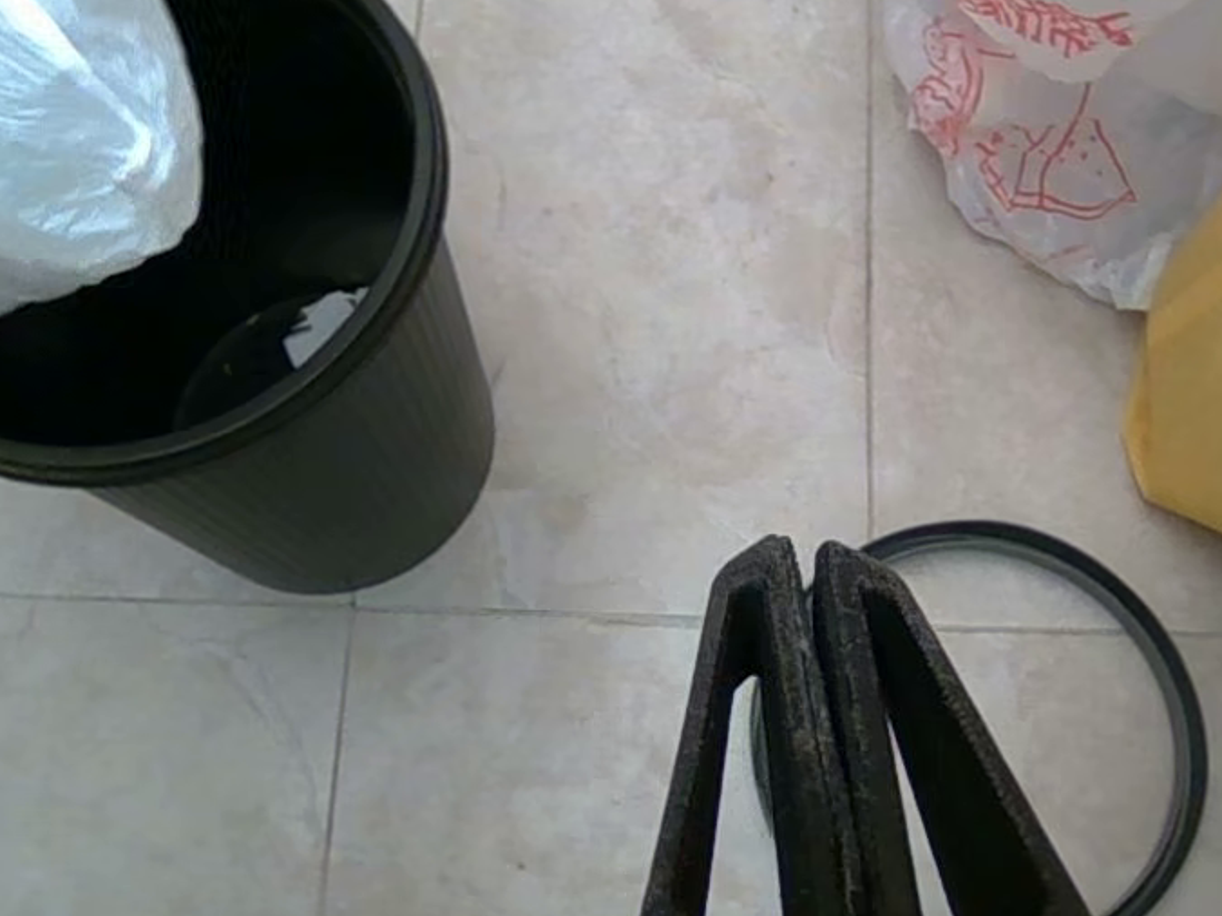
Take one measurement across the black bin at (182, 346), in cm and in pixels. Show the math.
True size ≈ 20.5 cm
Edges: (11, 478), (446, 145)
Apparent size = sqrt((446 - 11)^2 + (478 - 145)^2) = 548 px
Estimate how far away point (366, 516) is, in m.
0.565
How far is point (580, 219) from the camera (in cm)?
72.3
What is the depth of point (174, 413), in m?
0.687
